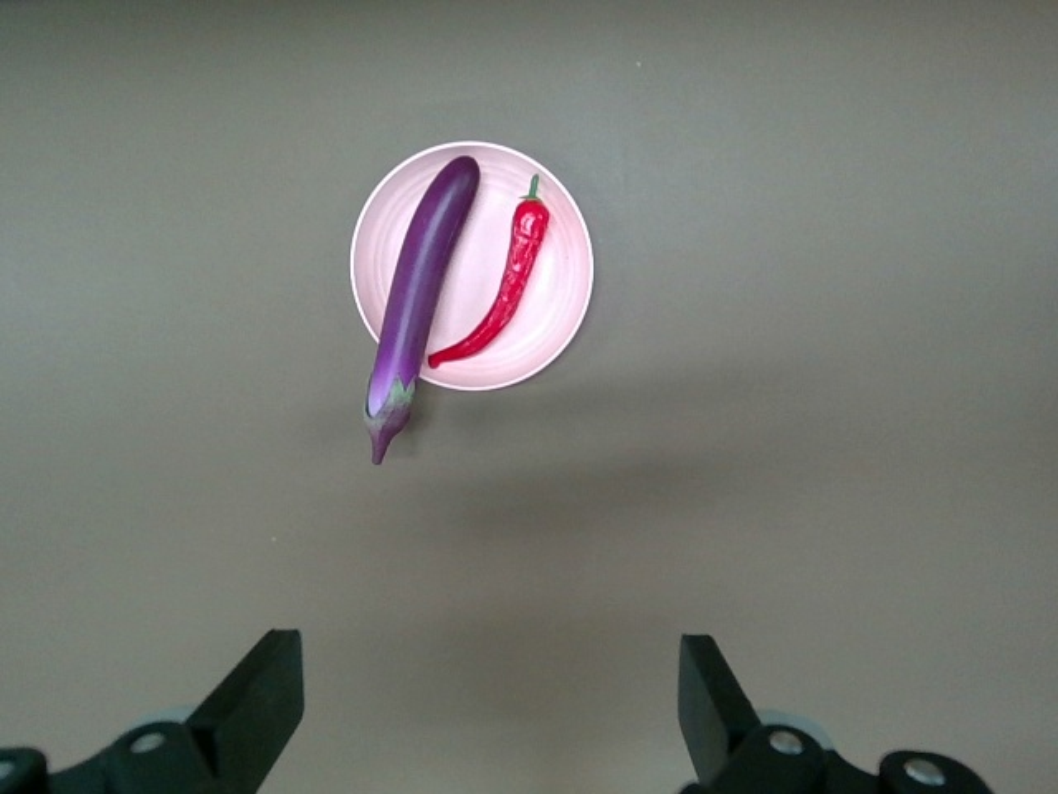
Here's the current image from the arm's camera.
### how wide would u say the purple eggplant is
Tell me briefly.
The purple eggplant is roughly 3.7 centimetres across.

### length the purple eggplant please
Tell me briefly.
In the real world, the longest dimension of the purple eggplant is about 23.3 centimetres.

